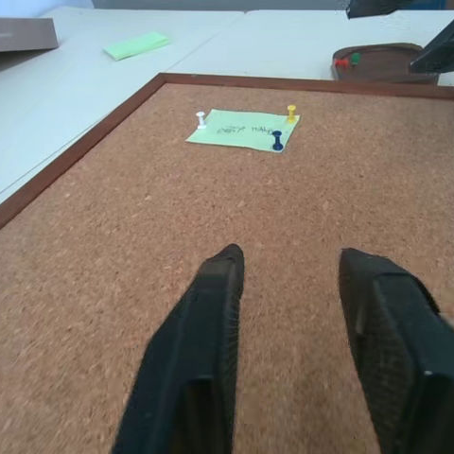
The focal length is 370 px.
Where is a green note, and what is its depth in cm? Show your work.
Location: (148, 42)
Endpoints: (109, 54), (164, 37)
Size in pixels = sqrt((164 - 109)^2 + (54 - 37)^2) = 58 px
Physical size ≈ 8.0 cm
Distance = focal length * physical size / size in pixels = 370 * 8.0 / 58 = 51.0 cm
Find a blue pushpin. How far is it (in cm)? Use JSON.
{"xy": [276, 134], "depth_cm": 25.0}
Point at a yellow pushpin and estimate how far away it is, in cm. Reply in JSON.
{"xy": [291, 108], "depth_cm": 28.0}
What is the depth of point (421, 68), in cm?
18.8
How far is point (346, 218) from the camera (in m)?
0.203
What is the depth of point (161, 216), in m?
0.220
